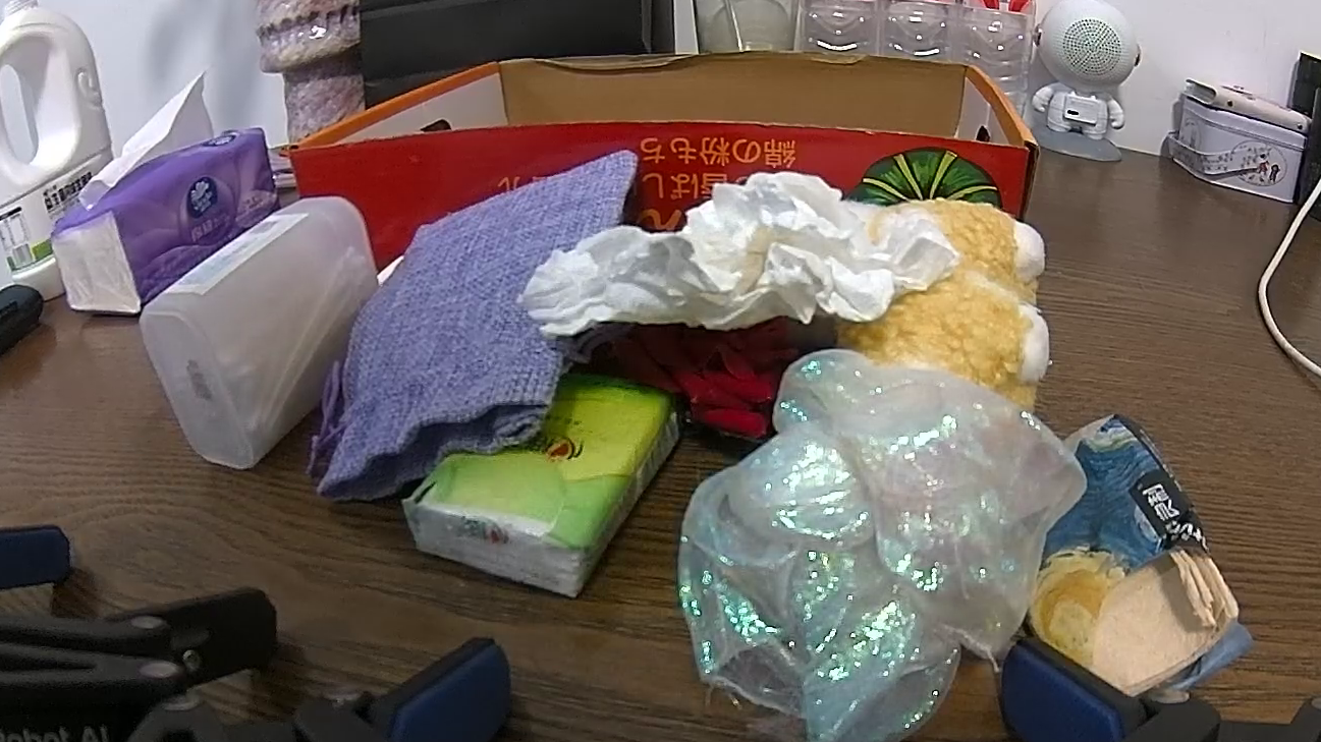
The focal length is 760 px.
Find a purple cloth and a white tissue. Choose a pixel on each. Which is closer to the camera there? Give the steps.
Purple cloth: pixel (447, 368), depth ≈ 19.1 cm
White tissue: pixel (775, 244), depth ≈ 16.4 cm
Compare the depths: 16.4 < 19.1
Answer: white tissue
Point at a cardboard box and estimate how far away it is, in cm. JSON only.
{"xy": [826, 107], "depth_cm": 44.1}
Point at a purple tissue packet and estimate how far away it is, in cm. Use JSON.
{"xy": [181, 185], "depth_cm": 32.3}
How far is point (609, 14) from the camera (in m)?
0.482
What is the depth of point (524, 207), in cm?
24.6
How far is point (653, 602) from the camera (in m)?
0.174
